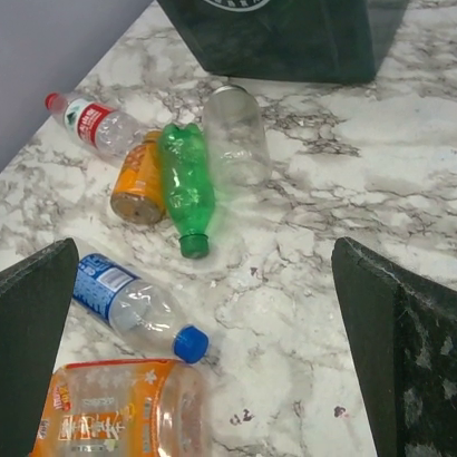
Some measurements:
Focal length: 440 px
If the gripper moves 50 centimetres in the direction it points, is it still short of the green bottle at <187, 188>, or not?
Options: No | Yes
No
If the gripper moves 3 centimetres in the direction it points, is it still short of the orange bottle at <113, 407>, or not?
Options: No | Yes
No
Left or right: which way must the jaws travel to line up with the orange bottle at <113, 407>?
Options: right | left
left
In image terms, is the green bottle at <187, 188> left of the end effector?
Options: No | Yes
Yes
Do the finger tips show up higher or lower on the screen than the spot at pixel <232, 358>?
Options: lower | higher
higher
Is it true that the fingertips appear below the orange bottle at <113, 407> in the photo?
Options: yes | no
no
